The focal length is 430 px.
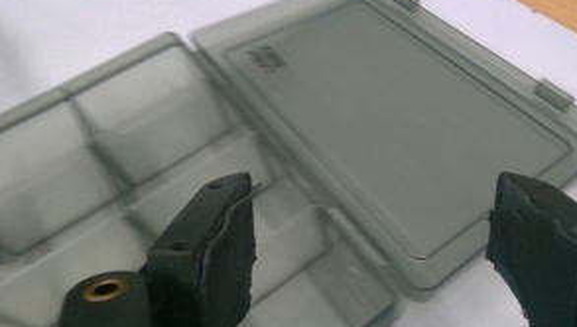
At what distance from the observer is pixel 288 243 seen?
174 mm

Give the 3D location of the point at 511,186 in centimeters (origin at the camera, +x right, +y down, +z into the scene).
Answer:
(4.7, 0.5, 8.5)

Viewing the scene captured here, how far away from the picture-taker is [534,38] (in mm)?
252

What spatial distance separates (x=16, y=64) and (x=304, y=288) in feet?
0.90

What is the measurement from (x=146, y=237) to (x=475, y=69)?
0.664 feet

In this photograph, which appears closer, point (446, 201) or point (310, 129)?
point (446, 201)

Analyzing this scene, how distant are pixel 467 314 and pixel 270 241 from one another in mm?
89

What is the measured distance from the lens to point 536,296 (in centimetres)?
7.4

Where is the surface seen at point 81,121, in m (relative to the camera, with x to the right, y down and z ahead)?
(-0.103, -0.021, 0.230)

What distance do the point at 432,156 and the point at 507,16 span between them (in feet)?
0.41

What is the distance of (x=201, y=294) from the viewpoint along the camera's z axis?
71 millimetres

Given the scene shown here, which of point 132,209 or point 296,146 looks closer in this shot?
point 132,209

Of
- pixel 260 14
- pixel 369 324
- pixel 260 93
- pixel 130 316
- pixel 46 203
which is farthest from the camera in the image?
pixel 260 14

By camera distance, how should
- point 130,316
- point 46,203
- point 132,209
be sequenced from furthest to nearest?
point 46,203 → point 132,209 → point 130,316

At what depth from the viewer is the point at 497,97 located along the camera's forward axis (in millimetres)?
232

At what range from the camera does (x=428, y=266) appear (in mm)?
185

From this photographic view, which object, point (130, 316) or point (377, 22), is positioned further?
point (377, 22)

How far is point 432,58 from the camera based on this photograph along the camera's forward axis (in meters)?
0.26

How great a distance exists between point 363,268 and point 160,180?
0.399 feet

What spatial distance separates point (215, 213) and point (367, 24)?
241mm

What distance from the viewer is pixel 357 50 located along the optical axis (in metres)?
0.28

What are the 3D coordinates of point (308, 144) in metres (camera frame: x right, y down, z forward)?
(0.012, -0.010, 0.238)

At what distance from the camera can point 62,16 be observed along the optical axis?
358 mm
